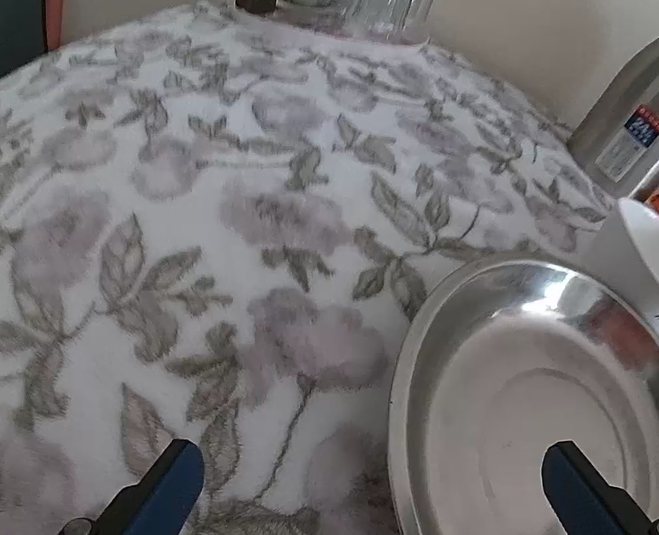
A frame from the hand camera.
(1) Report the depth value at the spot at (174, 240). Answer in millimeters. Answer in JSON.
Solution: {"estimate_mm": 202}
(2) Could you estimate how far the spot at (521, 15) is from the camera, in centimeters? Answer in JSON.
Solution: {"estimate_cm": 45.6}
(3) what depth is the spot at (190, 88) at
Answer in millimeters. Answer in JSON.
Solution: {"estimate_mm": 299}
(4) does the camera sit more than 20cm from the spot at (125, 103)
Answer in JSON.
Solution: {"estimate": true}
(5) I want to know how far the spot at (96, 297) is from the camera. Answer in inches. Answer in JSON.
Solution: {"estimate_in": 6.8}
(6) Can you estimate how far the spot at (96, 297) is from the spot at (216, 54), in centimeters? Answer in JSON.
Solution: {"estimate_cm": 28.3}
